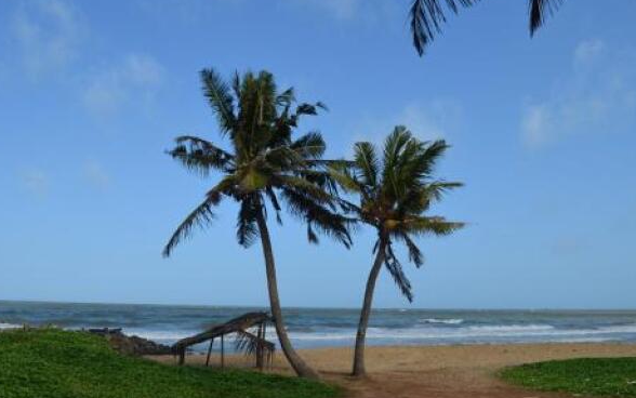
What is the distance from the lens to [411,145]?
1675 centimetres

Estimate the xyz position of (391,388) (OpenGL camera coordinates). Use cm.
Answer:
(158, -411, -1487)

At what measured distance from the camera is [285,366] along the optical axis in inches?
809

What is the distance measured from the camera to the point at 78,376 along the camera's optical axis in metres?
12.0

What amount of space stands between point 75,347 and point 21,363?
214cm

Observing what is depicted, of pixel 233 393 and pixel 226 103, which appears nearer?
pixel 233 393

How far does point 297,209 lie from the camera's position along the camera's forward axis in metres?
16.4

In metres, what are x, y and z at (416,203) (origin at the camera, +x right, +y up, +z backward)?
(2.38, -0.12, -16.52)

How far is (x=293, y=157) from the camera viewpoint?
1529 cm

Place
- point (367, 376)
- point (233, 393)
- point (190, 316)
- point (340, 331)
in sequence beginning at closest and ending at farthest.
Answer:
point (233, 393) → point (367, 376) → point (340, 331) → point (190, 316)

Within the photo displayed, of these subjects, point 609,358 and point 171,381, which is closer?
point 171,381

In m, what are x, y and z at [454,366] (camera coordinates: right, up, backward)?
(4.20, -5.13, -21.08)

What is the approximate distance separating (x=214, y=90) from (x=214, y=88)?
0.17 feet

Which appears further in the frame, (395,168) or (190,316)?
(190,316)

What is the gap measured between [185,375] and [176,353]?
12.9ft

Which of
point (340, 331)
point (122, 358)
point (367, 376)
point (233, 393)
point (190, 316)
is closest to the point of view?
point (233, 393)

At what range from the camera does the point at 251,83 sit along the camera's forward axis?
52.0 ft

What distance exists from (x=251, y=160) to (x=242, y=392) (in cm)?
546

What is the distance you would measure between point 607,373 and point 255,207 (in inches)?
354

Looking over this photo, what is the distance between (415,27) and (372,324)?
50444mm

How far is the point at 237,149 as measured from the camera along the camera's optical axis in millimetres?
15664

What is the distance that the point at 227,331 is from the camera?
16151 mm

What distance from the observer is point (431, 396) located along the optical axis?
44.5 feet
